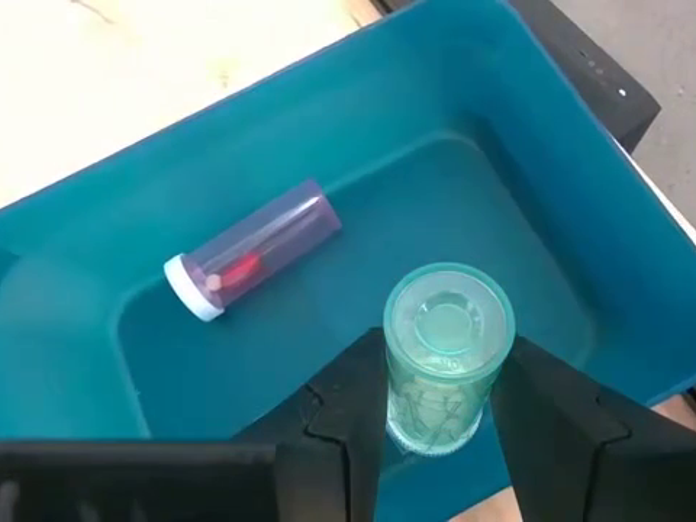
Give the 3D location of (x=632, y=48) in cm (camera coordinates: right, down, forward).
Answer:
(69.3, -51.8, 107.9)

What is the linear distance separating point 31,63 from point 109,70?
0.137 ft

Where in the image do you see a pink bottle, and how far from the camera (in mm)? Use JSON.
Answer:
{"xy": [250, 250], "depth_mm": 179}

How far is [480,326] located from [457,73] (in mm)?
114

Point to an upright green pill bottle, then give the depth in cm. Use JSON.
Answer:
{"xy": [445, 353], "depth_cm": 7.7}

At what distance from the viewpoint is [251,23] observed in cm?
23.1

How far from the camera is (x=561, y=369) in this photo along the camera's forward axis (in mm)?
78

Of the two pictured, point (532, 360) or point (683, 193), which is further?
point (683, 193)

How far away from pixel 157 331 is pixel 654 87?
4.086ft

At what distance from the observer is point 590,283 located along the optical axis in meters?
0.161

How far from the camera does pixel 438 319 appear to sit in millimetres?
80

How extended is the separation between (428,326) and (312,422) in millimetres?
27

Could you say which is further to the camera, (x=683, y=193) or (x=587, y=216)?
(x=683, y=193)

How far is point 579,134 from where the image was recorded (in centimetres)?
12.7

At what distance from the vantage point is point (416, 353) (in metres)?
0.078

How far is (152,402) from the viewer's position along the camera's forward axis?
0.613 ft

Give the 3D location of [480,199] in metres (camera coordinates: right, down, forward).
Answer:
(0.053, -0.025, 0.185)

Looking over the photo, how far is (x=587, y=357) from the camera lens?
0.528 ft
